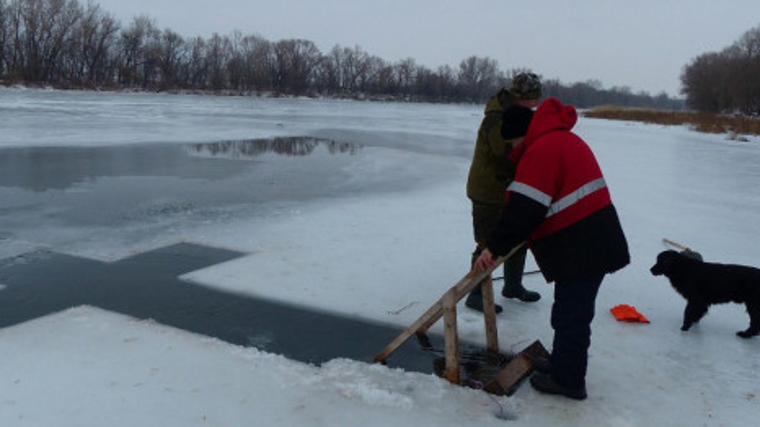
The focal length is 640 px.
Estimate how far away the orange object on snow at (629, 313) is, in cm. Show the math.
Edge pixels: (609, 310), (649, 322)
Real span ~ 30.8 cm
Span in the image = sqrt((649 - 609)**2 + (322 - 310)**2) = 42 px
Distance = focal length * real span / span in the image = 640 * 30.8 / 42 = 469.3 cm
